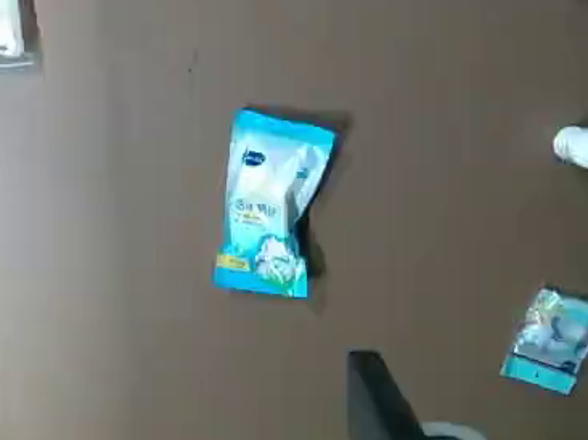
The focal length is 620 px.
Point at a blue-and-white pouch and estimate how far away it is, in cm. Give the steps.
Pixel: (272, 203)
Edges: (266, 293), (287, 112)
Apparent span = √((287 - 266)² + (293 - 112)²) = 182 px
Actual span ≈ 17.6 cm
Distance = focal length · actual span / apparent span = 620 · 17.6 / 182 = 60.0 cm
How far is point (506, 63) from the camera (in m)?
0.57
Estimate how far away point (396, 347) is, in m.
0.62
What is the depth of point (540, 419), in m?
0.63
